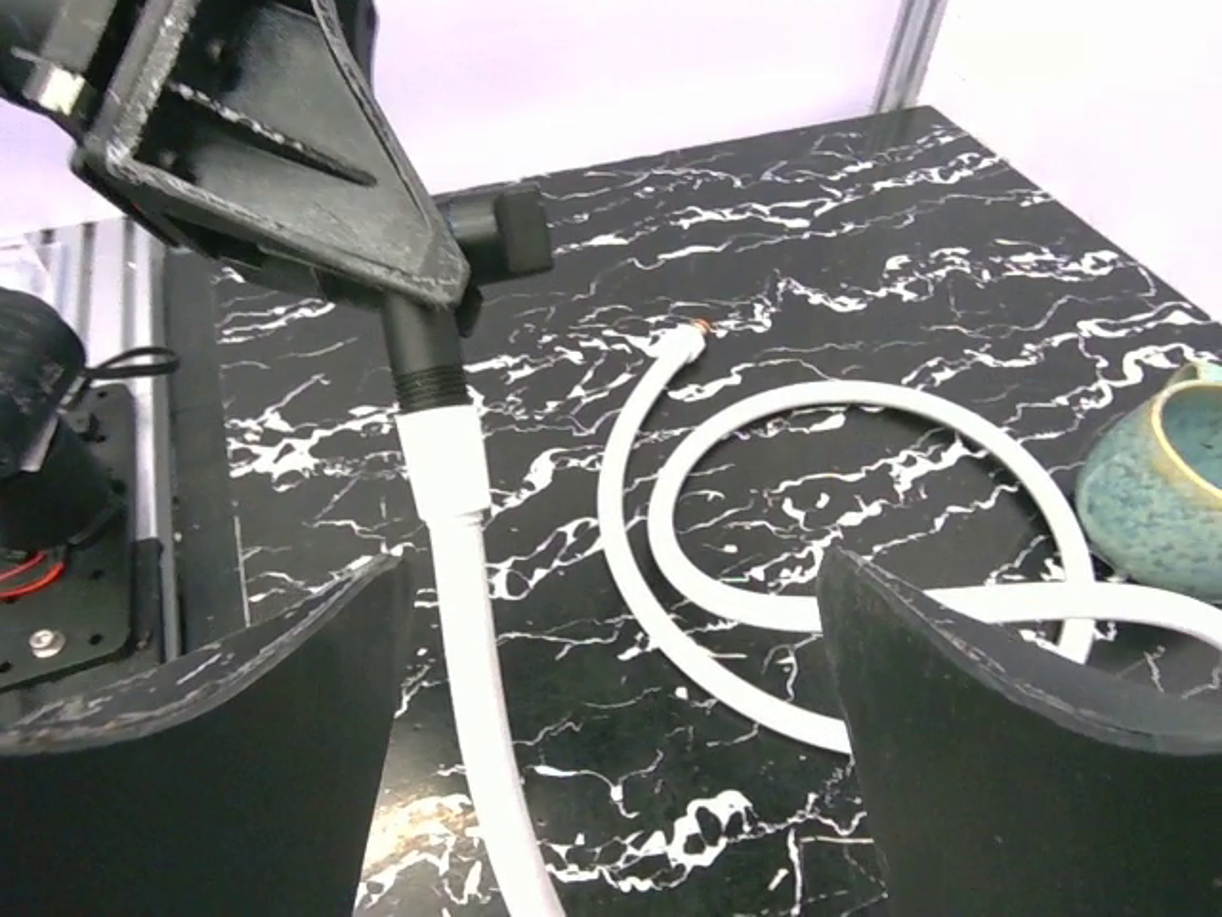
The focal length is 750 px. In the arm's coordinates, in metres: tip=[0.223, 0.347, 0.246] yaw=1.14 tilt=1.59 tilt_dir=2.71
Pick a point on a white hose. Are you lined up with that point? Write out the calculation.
White hose: at (459, 574)
Spot straight below the gripper: (599, 862)
Gap right in the picture ≈ -0.040 m
Gap up in the picture ≈ 0.028 m
Picture right, in the arm's axes = (cos(yaw), sin(yaw)) = (cos(1.14), sin(1.14)) = (0.418, 0.909)
Picture up, in the arm's axes = (-sin(yaw), cos(yaw)) = (-0.909, 0.418)
Move = gap right · picture right + gap up · picture up = -0.040 · (0.418, 0.909) + 0.028 · (-0.909, 0.418) = (-0.042, -0.025) m
Target = tip + move = (0.223, 0.347) + (-0.042, -0.025) = (0.181, 0.322) m
Distance to move = √((-0.042)² + (-0.025)²) = 0.049 m
Lined up (within 0.02 m)? 0.049 ≥ 0.02, so no
